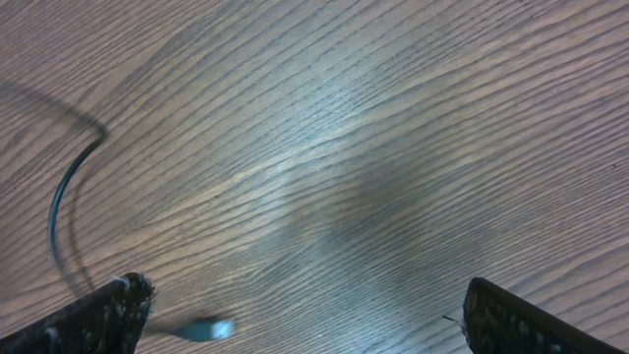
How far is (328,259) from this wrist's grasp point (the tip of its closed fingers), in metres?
0.153

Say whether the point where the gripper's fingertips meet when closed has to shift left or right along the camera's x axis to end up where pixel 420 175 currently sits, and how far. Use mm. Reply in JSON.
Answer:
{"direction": "right", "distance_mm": 79}

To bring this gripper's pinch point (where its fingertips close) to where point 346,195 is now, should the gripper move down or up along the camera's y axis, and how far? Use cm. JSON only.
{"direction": "up", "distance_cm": 2.0}

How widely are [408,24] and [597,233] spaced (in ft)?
0.654

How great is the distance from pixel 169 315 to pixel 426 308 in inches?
8.08

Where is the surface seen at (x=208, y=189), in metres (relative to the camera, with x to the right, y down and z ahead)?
(-0.081, 0.011, 0.251)

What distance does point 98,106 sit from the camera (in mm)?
257

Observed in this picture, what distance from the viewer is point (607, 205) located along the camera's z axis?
22.1 cm

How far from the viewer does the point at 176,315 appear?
261 millimetres

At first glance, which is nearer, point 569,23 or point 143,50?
point 569,23

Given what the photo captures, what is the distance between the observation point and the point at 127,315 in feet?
0.278

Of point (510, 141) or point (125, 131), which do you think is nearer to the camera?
point (510, 141)

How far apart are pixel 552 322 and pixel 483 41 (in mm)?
212

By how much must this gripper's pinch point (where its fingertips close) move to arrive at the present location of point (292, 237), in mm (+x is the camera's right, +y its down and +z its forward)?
(-15, 13, 152)

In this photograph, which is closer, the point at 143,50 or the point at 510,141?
the point at 510,141

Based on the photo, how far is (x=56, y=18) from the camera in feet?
0.842

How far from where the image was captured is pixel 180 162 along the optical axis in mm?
252

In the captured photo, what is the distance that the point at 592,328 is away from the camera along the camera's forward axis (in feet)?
0.744

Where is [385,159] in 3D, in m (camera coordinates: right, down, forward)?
(0.054, -0.011, 0.235)

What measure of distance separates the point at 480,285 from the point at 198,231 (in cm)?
21.6

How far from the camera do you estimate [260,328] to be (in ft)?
0.833

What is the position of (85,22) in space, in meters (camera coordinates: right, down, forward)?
(-0.183, -0.123, 0.254)

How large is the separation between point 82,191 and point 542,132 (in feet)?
1.176

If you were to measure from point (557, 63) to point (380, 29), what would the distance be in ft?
0.407

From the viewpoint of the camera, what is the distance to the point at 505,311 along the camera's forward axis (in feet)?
0.248
